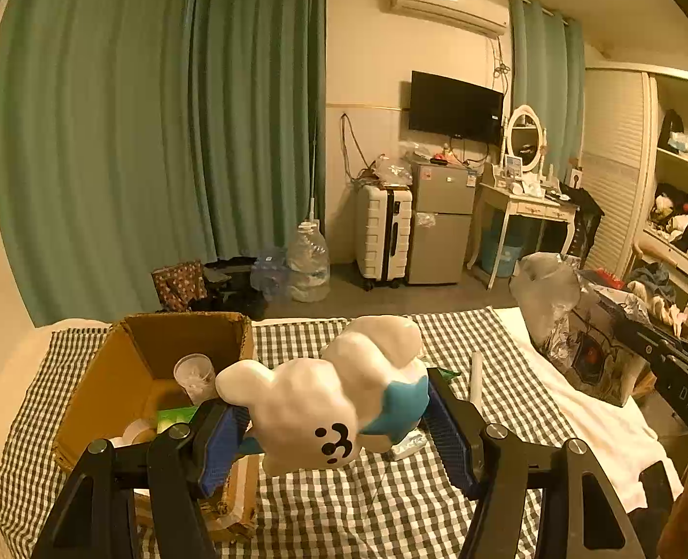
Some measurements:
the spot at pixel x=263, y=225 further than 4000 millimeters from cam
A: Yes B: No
B
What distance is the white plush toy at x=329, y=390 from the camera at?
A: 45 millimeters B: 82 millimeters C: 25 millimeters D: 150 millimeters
B
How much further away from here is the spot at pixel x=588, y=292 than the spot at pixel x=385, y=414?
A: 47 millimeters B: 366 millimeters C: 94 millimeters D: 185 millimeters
A
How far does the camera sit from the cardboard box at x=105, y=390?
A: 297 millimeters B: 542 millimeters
A
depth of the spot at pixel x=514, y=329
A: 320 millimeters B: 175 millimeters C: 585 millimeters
C
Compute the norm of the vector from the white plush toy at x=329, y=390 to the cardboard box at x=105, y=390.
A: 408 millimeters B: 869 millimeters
A
